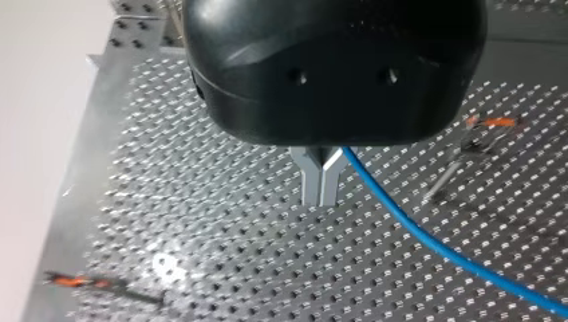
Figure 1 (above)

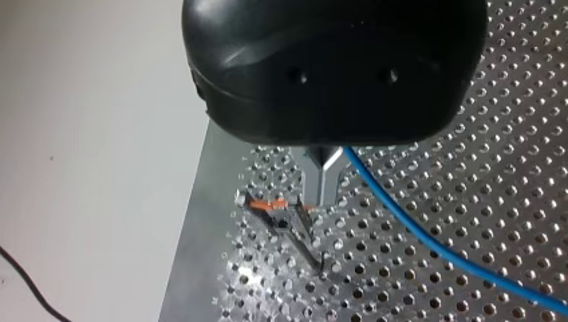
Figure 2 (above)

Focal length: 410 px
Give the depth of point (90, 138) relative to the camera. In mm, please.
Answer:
473
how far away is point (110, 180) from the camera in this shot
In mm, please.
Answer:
443
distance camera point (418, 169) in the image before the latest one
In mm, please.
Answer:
456
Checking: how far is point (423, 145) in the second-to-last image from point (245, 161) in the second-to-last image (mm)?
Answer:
205
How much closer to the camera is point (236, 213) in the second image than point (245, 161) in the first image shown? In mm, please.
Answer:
76
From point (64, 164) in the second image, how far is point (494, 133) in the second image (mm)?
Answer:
452
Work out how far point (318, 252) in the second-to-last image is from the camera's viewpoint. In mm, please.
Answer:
424
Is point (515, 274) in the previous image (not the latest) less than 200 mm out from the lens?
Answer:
No.
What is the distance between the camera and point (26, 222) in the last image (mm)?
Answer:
442
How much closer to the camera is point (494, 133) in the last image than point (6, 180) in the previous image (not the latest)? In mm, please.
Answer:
104
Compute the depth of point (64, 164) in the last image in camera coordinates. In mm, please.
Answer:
465
